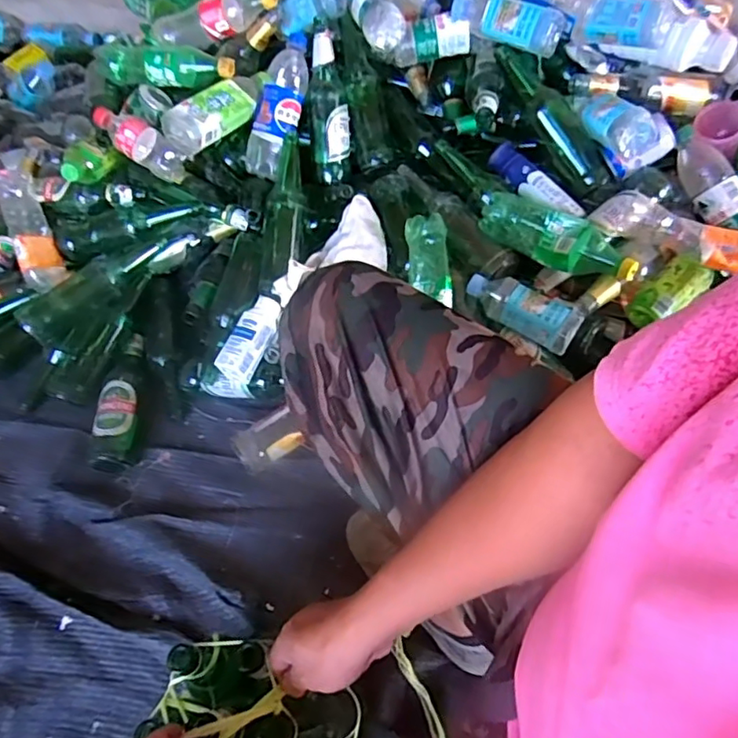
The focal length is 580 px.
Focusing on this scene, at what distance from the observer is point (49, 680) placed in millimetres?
767

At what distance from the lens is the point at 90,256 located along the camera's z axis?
1006mm

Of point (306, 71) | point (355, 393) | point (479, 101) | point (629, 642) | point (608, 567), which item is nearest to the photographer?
point (629, 642)

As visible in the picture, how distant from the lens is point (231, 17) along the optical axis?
95.6 cm

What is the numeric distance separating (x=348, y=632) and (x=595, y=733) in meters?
0.230

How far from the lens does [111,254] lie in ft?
3.222

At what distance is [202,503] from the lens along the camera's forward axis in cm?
89.0

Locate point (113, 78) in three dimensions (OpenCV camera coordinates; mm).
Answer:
(-442, -501, 1003)

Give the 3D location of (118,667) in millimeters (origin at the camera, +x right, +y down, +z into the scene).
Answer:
(-335, 400, 776)

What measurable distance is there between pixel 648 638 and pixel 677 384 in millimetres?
127

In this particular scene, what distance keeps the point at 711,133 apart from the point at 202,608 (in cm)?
101.4

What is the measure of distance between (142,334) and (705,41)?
986 millimetres

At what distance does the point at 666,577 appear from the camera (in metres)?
0.258

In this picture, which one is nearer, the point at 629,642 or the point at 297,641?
the point at 629,642

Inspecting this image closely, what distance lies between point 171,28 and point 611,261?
84.0 centimetres

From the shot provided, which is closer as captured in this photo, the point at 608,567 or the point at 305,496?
the point at 608,567

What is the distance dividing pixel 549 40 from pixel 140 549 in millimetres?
955

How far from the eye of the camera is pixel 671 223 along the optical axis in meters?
0.802

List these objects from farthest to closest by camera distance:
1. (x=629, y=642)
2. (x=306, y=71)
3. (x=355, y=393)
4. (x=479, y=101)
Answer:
(x=306, y=71) → (x=479, y=101) → (x=355, y=393) → (x=629, y=642)

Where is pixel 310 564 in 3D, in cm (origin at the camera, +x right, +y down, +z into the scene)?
(-8.5, 28.3, 84.1)

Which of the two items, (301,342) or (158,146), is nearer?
(301,342)

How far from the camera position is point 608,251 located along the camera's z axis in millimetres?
825

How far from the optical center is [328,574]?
831 mm
